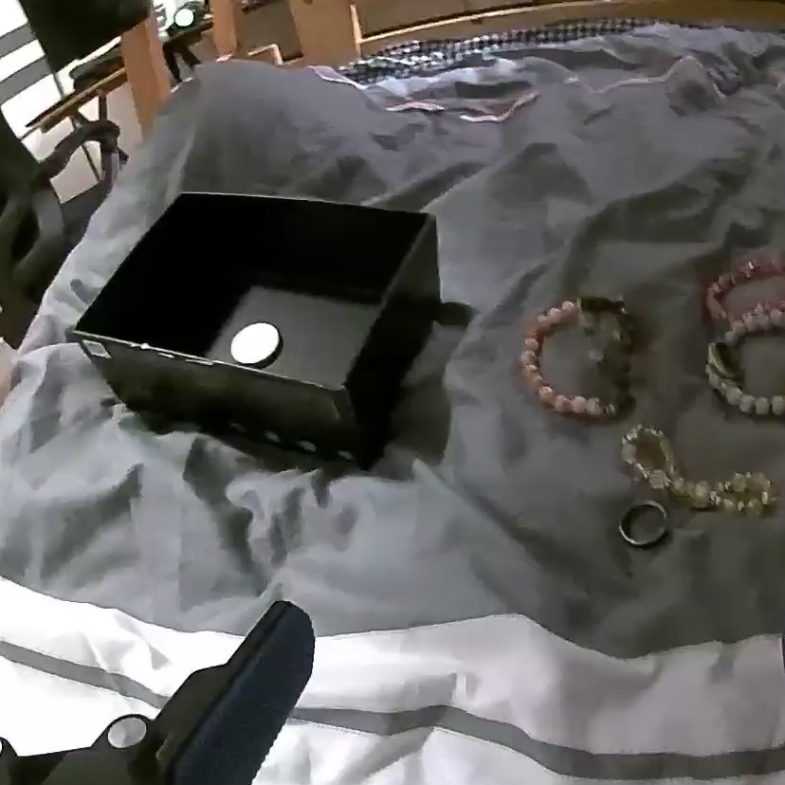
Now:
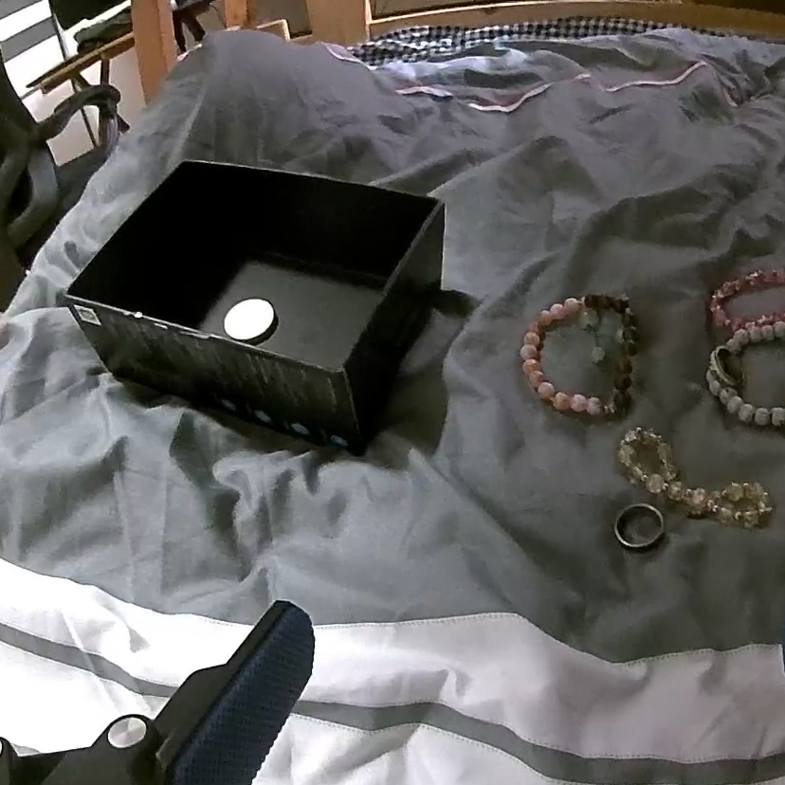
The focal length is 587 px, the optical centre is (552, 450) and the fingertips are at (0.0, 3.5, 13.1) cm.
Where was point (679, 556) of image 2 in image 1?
[684, 549]
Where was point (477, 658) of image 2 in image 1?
[485, 659]
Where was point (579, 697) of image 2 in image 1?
[587, 693]
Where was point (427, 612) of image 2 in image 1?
[435, 617]
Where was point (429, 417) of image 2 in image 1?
[433, 427]
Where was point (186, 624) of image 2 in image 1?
[204, 639]
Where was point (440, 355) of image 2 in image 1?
[441, 366]
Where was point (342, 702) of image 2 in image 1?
[357, 709]
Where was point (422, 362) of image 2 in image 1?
[424, 374]
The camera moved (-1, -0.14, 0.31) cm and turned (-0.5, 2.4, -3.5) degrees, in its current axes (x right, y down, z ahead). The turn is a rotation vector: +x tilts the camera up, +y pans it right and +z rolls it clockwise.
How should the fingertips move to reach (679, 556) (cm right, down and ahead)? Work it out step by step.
Match in image 1: (684, 549)
Lens distortion: small
Corrected for the turn = (684, 549) rotated by (0.5, -2.4, 3.5) degrees = (652, 550)
Shift in x = 652 - 679 = -27 px
Pixels from centre = 652 - 552 = 100 px
Depth = (focal length * move right - pixels from centre * move ahead) / shift = (587 * (-1) - 100 * 0.31) / (-27) = (-587 - 31) / (-27) = -618 / (-27) = 22.9 cm
Right of the camera: about 5.1 cm
Down from the camera: about 4.2 cm
From the fingertips = (right, down, depth) - fingertips = (5.1, 4.2, 22.9) - (0.0, 3.5, 13.1) = (5.1, 0.7, 9.8) cm
Between the fingers? no
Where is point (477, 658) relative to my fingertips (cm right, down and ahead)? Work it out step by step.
Match in image 1: (485, 659)
Lens distortion: small
Corrected for the turn = (485, 659) rotated by (0.5, -2.4, 3.5) degrees = (448, 649)
Shift in x = 448 - 477 = -29 px
Pixels from centre = 448 - 552 = -104 px
Depth = (focal length * move right - pixels from centre * move ahead) / shift = (587 * (-1) - (-104) * 0.31) / (-29) = (-587 - (-32.24)) / (-29) = -554.76 / (-29) = 19.1 cm
Right of the camera: about -2.6 cm
Down from the camera: about 7.1 cm
From the fingertips = (right, down, depth) - fingertips = (-2.6, 7.1, 19.1) - (0.0, 3.5, 13.1) = (-2.6, 3.6, 6.0) cm
Between the fingers? no
